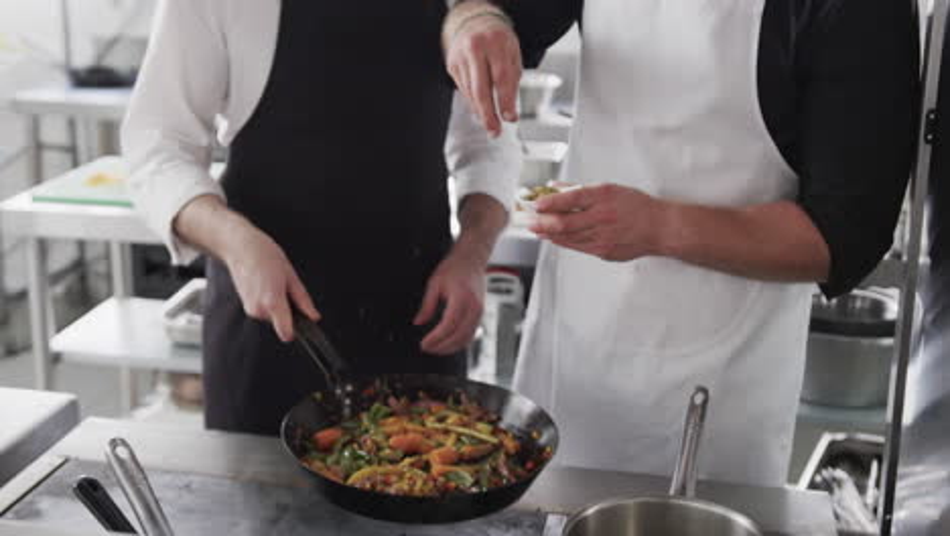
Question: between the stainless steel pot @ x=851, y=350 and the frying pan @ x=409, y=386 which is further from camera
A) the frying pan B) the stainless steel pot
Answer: B

